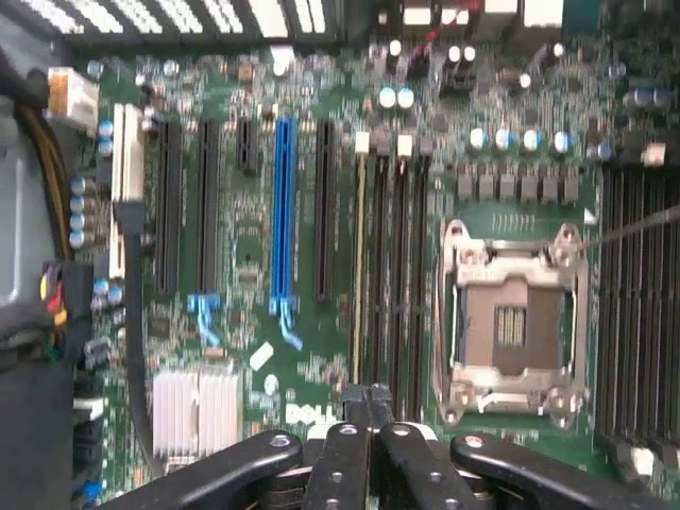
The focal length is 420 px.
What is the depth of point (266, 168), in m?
0.22
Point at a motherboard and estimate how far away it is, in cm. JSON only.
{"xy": [369, 215], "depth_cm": 21.4}
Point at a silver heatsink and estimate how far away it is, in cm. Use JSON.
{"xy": [197, 403], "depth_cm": 21.1}
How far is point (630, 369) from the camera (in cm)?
20.6
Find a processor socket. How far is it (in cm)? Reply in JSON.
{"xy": [517, 305], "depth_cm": 20.8}
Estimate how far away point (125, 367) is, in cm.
22.2
